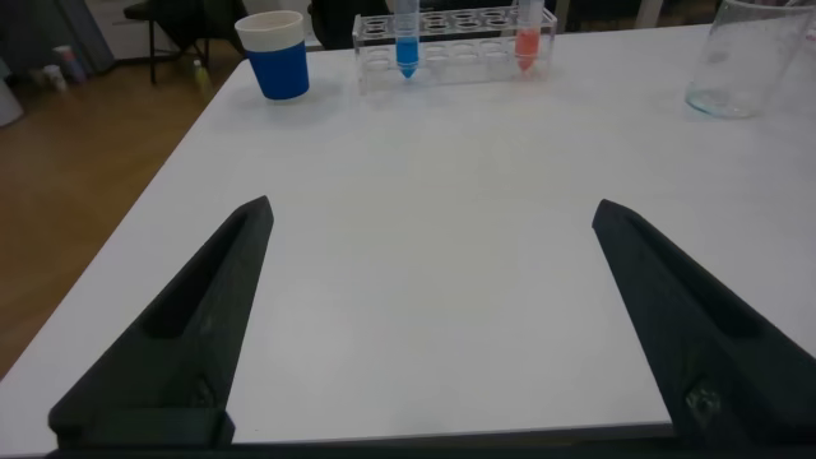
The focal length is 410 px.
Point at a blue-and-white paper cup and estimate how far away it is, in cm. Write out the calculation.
Position in the image: (270, 31)
Edges: (248, 58), (304, 52)
Size in pixels = sqrt((304 - 248)^2 + (58 - 52)^2) = 56 px
Actual size ≈ 6.4 cm
Depth = focal length * actual size / size in pixels = 410 * 6.4 / 56 = 46.9 cm
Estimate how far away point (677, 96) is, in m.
0.464
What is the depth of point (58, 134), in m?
2.088
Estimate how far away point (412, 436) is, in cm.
21.2
